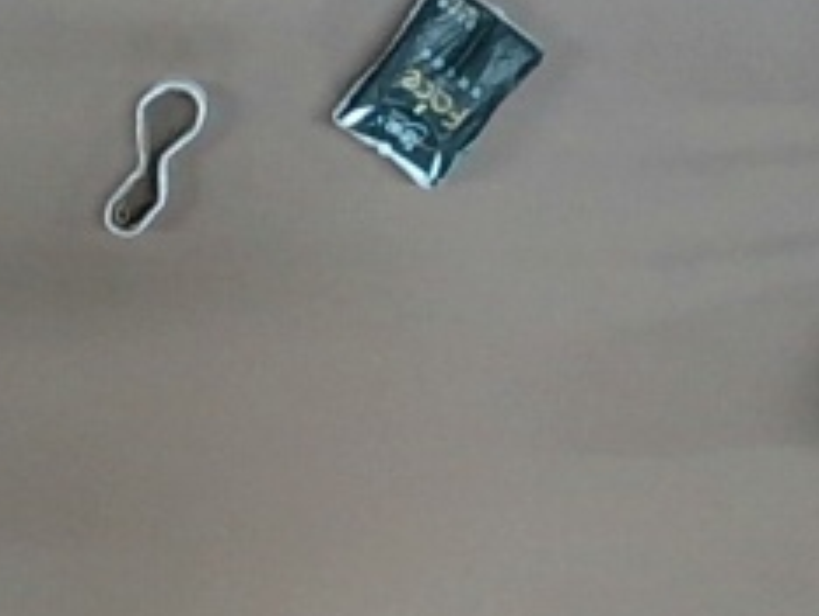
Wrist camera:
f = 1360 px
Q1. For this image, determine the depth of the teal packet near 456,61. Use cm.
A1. Looks like 54.9 centimeters.

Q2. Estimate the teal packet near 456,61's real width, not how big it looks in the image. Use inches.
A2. Approximately 1.9 inches.

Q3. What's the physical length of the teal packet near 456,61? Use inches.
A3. Roughly 3.0 inches.

